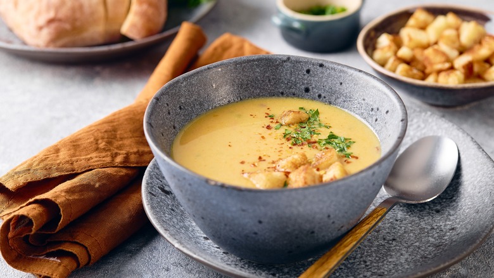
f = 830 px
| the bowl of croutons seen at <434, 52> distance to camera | 664 millimetres |
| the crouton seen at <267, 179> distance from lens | 453 millimetres |
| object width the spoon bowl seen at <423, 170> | 37 millimetres |
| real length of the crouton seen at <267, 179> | 24 millimetres |
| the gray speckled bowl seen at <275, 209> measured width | 134 millimetres |
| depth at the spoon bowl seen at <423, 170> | 545 millimetres |
